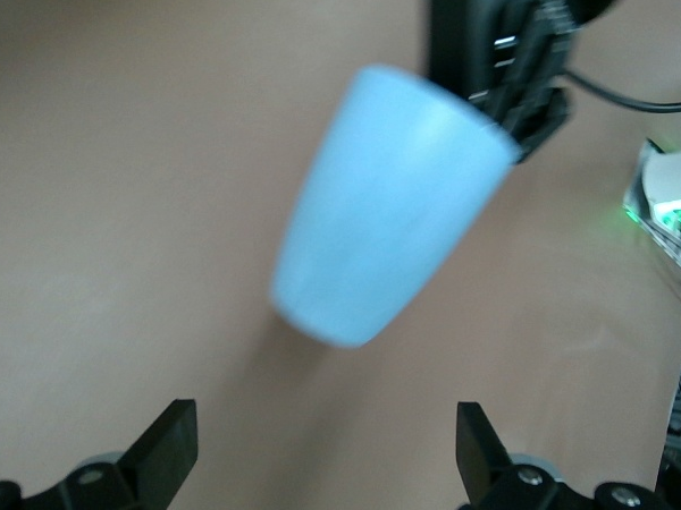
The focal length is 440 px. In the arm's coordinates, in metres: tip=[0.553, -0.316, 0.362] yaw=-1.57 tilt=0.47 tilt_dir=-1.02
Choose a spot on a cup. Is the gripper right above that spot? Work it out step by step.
Cup: pixel (381, 210)
Where the gripper would land: (221, 344)
Gap right in the image ≈ 0.039 m
Gap up in the image ≈ 0.085 m
Image right, in the arm's axes = (cos(yaw), sin(yaw)) = (cos(-1.57), sin(-1.57)) = (0.001, -1.000)
Image up, in the arm's axes = (-sin(yaw), cos(yaw)) = (1.000, 0.001)
Move = gap right * image right + gap up * image up = 0.039 * (0.001, -1.000) + 0.085 * (1.000, 0.001) = (0.085, -0.039) m
Goal = tip + move = (0.553, -0.316) + (0.085, -0.039) = (0.638, -0.355) m
Distance to move = sqrt(0.085^2 + (-0.039)^2) = 0.094 m
Lined up (within 0.02 m)? 0.094 >= 0.02, so no
